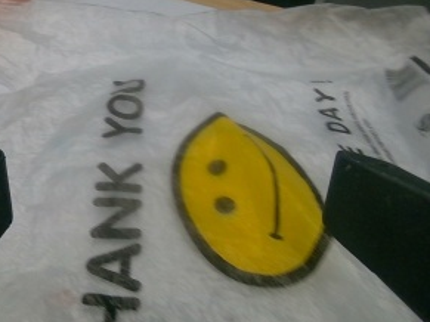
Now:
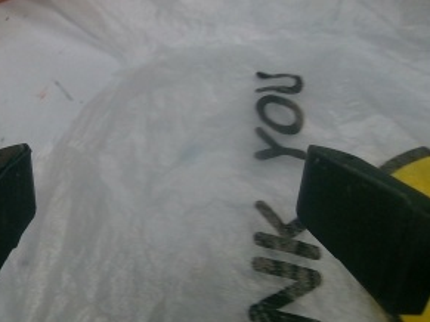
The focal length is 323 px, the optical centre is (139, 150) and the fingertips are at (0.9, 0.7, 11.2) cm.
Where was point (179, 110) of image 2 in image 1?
[49, 114]
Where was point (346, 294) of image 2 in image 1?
[158, 211]
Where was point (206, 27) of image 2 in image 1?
[77, 55]
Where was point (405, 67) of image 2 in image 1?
[220, 64]
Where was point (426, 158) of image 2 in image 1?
[219, 118]
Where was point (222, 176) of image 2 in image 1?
[76, 152]
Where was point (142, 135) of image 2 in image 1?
[19, 134]
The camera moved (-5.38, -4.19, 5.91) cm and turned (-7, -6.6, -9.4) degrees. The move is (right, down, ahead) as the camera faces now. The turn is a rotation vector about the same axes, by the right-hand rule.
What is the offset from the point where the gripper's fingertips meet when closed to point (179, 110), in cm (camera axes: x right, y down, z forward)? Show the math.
In image 1: (49, 114)
Lens distortion: small
Corrected for the turn = (49, 114) rotated by (7, 6.6, 9.4) degrees = (97, 63)
Disparity in x = 97 - 179 = -82 px
Pixels from centre = 97 - 139 = -42 px
Depth = (focal length × move right - pixels from centre × move ahead) / disparity = (323 × (-5.38) - (-42) × 5.91) / (-82) = (-1737.74 - (-248.22)) / (-82) = -1489.52 / (-82) = 18.2 cm
Right of the camera = (x - centre x) × depth / focal length = (179 - 139) × 18.2 / 323 = 2.3 cm
Down from the camera = (y - centre y) × depth / focal length = (110 - 150) × 18.2 / 323 = -2.3 cm
From the fingertips = (right, down, depth) - fingertips = (2.3, -2.3, 18.2) - (0.9, 0.7, 11.2) = (1.4, -3.0, 7.0) cm
Would closing now pinch that exact spot? no
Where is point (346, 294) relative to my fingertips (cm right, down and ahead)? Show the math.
In image 1: (158, 211)
Lens distortion: small
Corrected for the turn = (158, 211) rotated by (7, 6.6, 9.4) degrees = (188, 177)
Disparity in x = 188 - 346 = -158 px
Pixels from centre = 188 - 139 = 49 px
Depth = (focal length × move right - pixels from centre × move ahead) / disparity = (323 × (-5.38) - 49 × 5.91) / (-158) = (-1737.74 - 289.59) / (-158) = -2027.33 / (-158) = 12.8 cm
Right of the camera = (x - centre x) × depth / focal length = (346 - 139) × 12.8 / 323 = 8.2 cm
Down from the camera = (y - centre y) × depth / focal length = (294 - 150) × 12.8 / 323 = 5.7 cm
From the fingertips = (right, down, depth) - fingertips = (8.2, 5.7, 12.8) - (0.9, 0.7, 11.2) = (7.3, 5.0, 1.6) cm
Would closing now pinch that exact spot? no
